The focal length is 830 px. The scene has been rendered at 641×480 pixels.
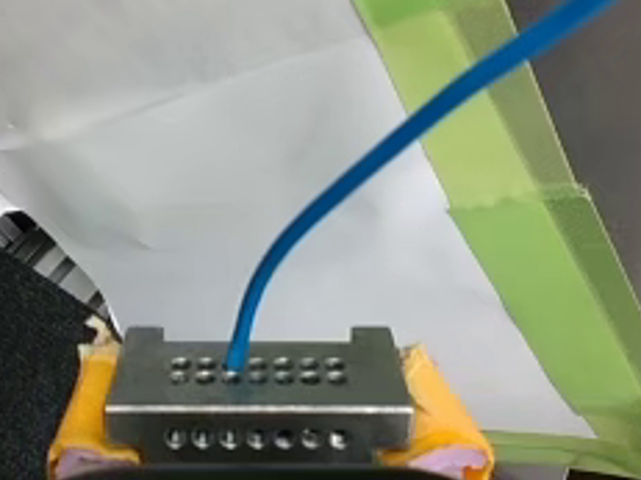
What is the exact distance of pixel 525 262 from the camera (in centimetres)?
28.1

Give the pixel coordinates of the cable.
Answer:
(428,115)

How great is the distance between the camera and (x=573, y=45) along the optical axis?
0.722ft

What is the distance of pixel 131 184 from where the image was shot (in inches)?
14.28

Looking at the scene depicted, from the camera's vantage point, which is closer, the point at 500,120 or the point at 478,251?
the point at 500,120

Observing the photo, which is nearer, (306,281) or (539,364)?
(539,364)

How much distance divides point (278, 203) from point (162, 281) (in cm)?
12.1

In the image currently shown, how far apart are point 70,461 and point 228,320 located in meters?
0.287

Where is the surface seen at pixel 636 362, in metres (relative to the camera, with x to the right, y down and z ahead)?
(0.107, 0.042, 0.296)

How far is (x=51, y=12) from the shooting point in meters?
0.305

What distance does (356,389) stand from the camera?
122mm

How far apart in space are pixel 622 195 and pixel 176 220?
0.190 meters

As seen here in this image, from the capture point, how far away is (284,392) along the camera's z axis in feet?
0.402

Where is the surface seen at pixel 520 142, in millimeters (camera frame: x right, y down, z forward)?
(57, -28, 247)

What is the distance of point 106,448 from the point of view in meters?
0.114

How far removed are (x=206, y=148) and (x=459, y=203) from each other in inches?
3.95

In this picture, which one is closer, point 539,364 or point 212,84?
point 212,84

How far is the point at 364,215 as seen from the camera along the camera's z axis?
296 mm
